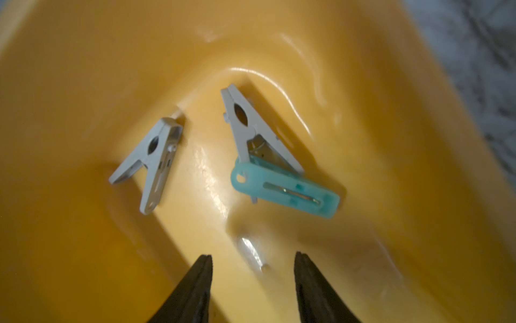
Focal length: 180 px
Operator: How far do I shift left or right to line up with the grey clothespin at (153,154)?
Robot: Left 5.8 cm.
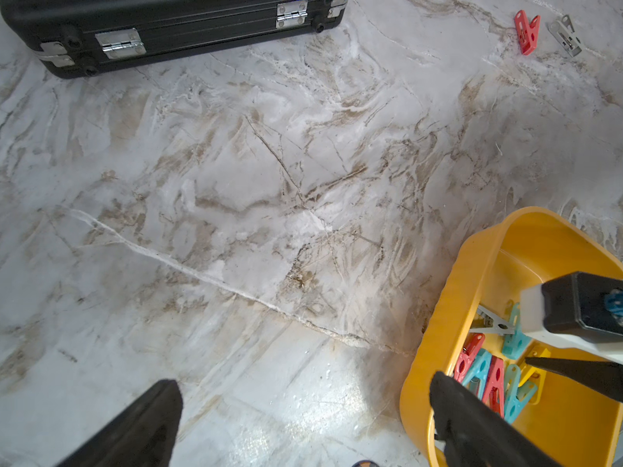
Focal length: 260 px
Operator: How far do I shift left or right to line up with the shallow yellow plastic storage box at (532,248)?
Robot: Right 24.6 cm.
